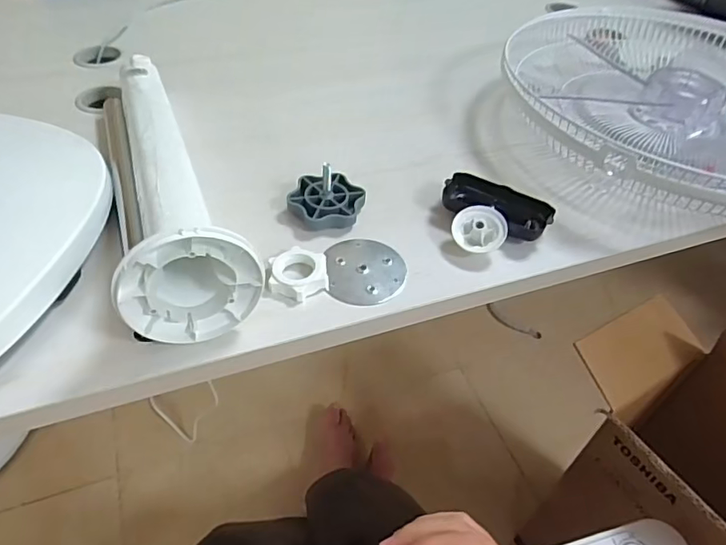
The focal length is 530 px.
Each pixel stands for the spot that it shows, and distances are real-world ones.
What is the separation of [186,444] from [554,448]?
855 mm

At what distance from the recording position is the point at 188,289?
0.424 meters

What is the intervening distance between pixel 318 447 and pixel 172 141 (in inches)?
31.64

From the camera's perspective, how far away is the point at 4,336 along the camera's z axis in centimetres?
40.2

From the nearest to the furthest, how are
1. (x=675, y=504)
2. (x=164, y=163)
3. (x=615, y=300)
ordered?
(x=164, y=163) < (x=675, y=504) < (x=615, y=300)

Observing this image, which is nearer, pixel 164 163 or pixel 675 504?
pixel 164 163

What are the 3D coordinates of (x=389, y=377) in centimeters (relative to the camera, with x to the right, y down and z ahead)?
(6.6, 26.0, 132.5)

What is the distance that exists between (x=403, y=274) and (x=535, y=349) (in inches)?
38.08

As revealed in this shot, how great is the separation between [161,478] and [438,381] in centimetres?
66.7

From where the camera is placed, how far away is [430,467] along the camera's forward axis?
3.957ft

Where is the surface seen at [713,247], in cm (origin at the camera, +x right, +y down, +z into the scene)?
(144.8, -10.4, 220.2)

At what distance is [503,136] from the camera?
2.232ft

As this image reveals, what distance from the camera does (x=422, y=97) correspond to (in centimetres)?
73.4

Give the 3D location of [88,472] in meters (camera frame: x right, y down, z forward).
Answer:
(-0.565, 0.411, 1.096)

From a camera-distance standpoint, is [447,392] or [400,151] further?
[447,392]

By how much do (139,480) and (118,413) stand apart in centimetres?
16.4

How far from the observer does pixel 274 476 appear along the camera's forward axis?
1.115 meters

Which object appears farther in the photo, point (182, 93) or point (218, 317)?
point (182, 93)

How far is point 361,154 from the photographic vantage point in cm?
61.8

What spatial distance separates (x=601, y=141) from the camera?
527 millimetres

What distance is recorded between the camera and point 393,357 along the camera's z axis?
135.8 centimetres

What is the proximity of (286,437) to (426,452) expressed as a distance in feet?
1.055

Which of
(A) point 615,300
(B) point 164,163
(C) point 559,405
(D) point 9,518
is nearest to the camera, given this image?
(B) point 164,163
